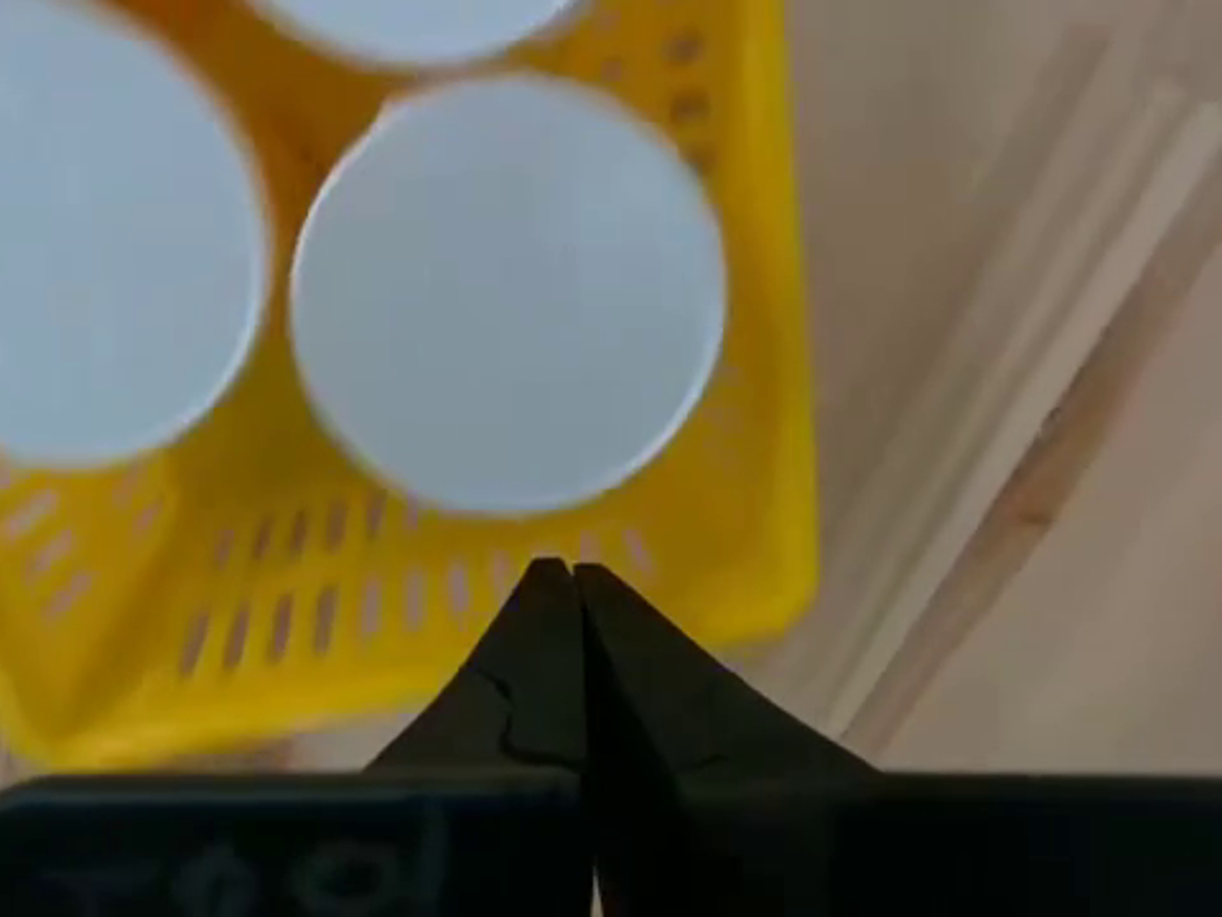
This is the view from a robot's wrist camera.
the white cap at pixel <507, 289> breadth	43 mm
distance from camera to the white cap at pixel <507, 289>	83 mm
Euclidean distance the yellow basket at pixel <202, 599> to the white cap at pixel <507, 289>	88 mm
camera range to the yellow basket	141 mm
